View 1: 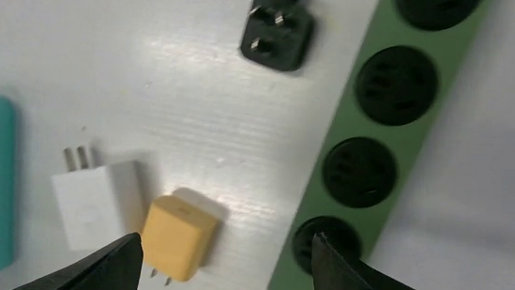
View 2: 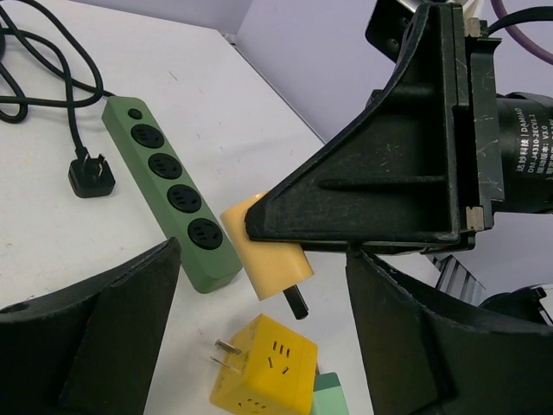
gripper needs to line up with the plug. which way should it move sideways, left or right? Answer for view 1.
Left
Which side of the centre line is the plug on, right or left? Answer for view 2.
Left
